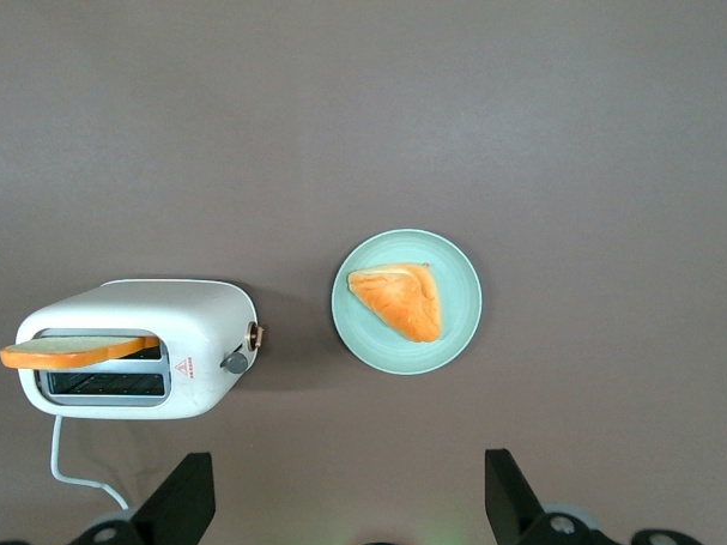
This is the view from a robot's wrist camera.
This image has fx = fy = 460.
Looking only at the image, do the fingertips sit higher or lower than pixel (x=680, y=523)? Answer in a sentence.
The fingertips are higher in the image.

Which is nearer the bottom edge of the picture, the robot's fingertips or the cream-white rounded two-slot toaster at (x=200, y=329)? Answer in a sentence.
The robot's fingertips are closer to the bottom edge than the cream-white rounded two-slot toaster at (x=200, y=329).

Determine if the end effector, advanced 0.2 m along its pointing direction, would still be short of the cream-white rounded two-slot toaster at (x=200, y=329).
Yes.

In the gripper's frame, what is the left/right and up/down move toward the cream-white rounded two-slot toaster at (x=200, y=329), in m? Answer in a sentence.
It's 0.19 m to the left and 0.03 m down in the gripper's frame.

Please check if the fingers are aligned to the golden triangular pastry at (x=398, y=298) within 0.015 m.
No.

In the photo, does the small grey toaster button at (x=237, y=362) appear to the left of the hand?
Yes.

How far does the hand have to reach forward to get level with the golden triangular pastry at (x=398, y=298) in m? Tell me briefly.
0.44 m from the fingertips.

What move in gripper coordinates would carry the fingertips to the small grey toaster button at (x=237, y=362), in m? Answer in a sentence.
Measured from the fingertips in the gripper's own frame, the small grey toaster button at (x=237, y=362) lies 0.15 m to the left, 0.07 m down and 0.34 m forward.

